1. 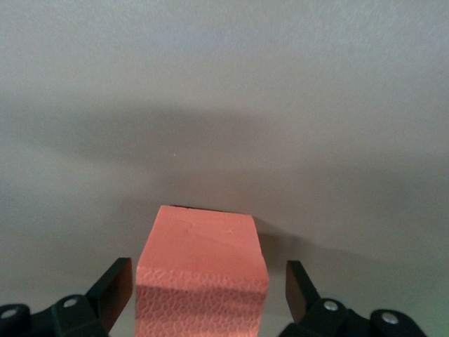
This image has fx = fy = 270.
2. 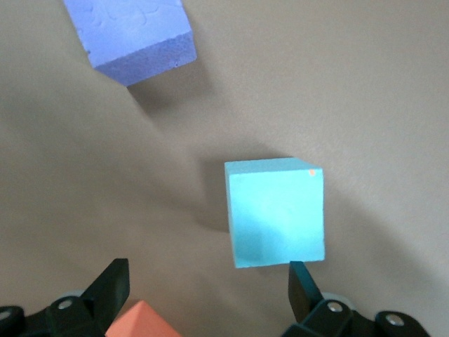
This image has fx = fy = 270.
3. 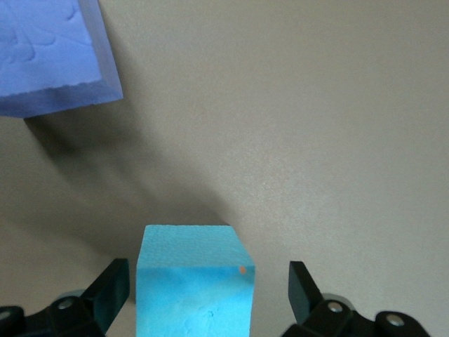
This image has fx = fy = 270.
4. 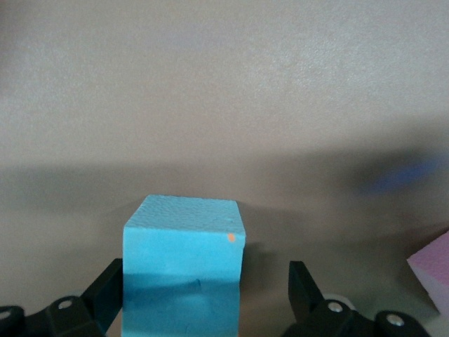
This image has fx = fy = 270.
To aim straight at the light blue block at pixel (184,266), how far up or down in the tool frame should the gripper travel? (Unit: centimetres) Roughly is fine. up 2
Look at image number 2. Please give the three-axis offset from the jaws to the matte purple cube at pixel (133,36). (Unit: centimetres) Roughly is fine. left 4; up 14; back 1
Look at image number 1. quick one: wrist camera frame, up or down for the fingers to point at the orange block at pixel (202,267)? up
